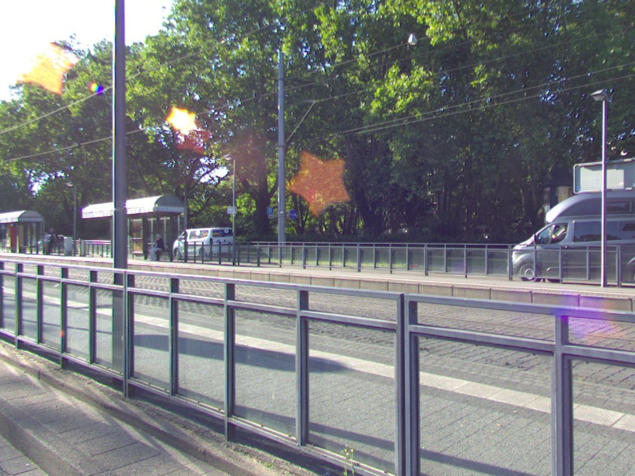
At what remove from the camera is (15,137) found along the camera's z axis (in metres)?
57.7

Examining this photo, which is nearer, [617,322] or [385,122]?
[617,322]

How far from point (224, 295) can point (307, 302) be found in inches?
116

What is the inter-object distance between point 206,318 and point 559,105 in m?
21.0

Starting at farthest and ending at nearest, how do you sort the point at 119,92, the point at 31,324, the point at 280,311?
the point at 280,311, the point at 31,324, the point at 119,92

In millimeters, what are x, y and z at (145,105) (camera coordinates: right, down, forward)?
(-11415, -8625, 38240)

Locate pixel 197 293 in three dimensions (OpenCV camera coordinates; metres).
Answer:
(-3.21, 1.46, 15.50)

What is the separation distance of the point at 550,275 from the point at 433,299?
4.73m

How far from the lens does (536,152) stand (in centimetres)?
2459

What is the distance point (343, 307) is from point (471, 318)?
9.21 ft

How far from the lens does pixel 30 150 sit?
59506 millimetres

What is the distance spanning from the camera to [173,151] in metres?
47.3

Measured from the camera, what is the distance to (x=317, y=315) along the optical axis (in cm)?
1083

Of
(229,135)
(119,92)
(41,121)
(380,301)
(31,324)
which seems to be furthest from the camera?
(41,121)

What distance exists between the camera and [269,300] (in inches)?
522

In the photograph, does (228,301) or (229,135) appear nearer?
(228,301)

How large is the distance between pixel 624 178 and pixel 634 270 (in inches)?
115

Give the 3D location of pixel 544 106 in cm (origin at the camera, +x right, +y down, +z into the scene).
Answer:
(1116, -628, 2588)

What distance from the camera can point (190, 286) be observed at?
58.8ft

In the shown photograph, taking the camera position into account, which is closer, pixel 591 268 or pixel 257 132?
pixel 591 268

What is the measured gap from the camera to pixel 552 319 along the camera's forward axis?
9.52m

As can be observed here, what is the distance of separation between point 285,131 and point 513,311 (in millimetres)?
27037

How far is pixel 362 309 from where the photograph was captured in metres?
11.5
